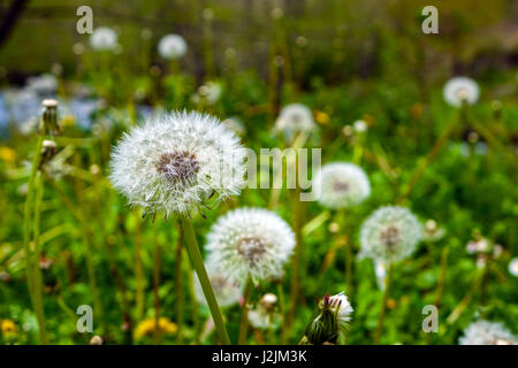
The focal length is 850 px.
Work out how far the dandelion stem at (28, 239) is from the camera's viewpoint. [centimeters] 44.4 centimeters
